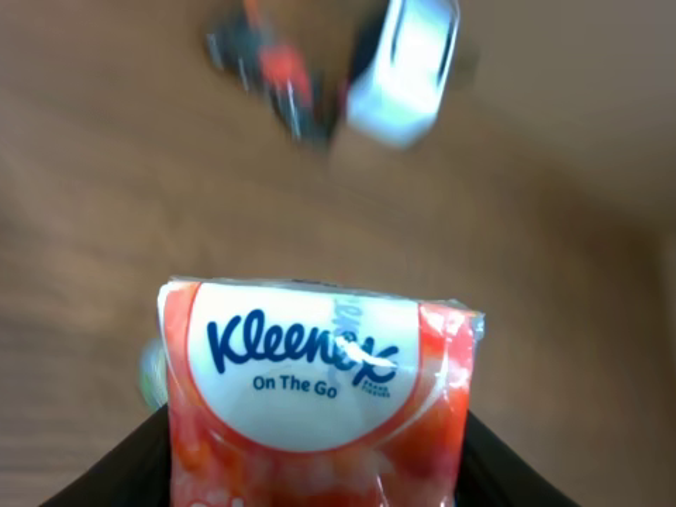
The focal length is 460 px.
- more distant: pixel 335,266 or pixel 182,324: Pixel 335,266
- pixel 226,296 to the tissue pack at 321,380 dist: 2 cm
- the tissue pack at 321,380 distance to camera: 7 cm
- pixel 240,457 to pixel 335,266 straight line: 35 cm
